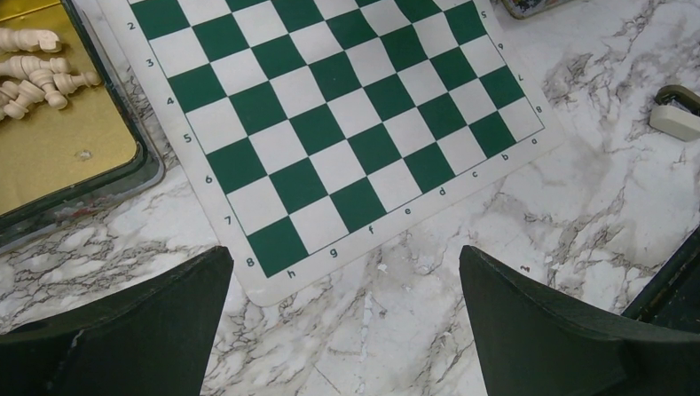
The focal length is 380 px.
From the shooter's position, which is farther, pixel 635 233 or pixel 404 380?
pixel 635 233

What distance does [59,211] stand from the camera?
0.261m

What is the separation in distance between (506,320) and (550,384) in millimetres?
24

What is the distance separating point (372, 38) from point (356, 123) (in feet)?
0.288

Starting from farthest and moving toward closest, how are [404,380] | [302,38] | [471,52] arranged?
1. [471,52]
2. [302,38]
3. [404,380]

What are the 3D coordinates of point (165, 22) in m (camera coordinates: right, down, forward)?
(-0.157, -0.149, 0.334)

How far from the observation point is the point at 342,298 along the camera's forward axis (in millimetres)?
308

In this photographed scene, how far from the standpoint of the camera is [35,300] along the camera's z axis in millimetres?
274

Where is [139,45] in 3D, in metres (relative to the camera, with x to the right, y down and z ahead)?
(-0.175, -0.127, 0.326)

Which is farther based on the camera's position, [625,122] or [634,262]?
[625,122]

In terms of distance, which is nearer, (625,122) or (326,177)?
(326,177)

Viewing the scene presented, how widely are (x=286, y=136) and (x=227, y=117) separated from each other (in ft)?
0.165

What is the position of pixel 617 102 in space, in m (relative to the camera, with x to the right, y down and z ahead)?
(0.284, -0.101, 0.397)

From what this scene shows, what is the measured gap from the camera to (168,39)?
331mm

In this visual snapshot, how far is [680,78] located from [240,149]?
48.2cm

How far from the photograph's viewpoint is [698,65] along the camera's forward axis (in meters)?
0.428

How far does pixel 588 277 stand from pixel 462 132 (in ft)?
0.587

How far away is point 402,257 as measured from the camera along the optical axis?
1.059ft

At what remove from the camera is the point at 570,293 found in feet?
1.118

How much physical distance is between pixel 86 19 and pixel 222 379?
31.0 centimetres

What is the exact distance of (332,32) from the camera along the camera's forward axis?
357 millimetres

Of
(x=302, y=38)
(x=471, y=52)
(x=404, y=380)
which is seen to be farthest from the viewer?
(x=471, y=52)

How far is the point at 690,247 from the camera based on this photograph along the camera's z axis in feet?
1.224
